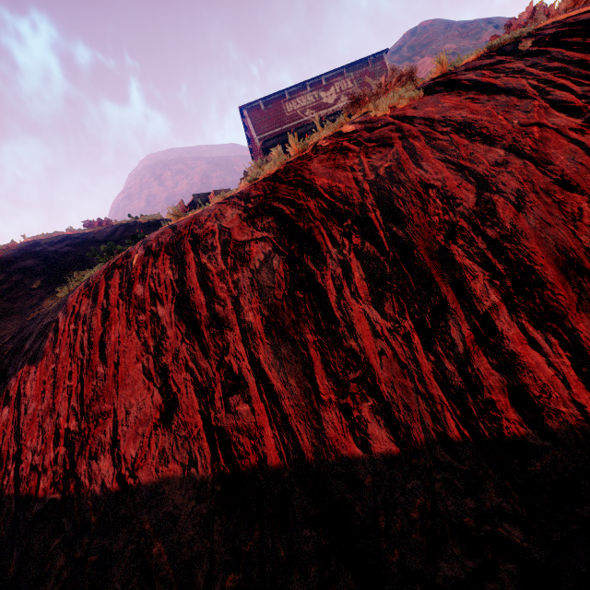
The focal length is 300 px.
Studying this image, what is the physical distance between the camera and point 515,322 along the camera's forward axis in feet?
8.08

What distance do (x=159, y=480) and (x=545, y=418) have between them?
342 centimetres

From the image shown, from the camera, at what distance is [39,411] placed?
4.10 m

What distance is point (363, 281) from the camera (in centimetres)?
288

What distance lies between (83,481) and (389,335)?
3.61 meters

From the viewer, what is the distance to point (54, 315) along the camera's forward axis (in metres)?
5.11

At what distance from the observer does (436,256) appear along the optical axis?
280cm

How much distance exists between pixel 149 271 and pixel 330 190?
2.50m

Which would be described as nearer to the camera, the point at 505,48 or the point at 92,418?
the point at 92,418

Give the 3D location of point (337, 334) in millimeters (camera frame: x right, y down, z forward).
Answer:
(413, 378, 2844)

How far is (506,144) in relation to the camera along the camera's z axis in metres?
2.94

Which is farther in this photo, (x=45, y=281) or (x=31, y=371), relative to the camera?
(x=45, y=281)

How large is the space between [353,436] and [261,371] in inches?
40.4

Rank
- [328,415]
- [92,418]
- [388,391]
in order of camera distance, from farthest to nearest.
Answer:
[92,418], [328,415], [388,391]

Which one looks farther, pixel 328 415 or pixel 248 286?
pixel 248 286

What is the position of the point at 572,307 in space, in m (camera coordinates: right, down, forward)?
(2.22, 0.10, 2.35)

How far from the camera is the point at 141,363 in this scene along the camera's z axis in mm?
3461

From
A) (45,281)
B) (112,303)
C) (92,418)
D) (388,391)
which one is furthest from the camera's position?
(45,281)

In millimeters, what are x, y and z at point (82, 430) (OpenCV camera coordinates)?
(-2510, 1606, 3484)

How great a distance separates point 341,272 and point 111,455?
3173 millimetres

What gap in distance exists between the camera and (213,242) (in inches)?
138

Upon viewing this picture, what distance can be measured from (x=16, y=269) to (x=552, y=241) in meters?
12.4

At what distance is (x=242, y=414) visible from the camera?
2885 millimetres
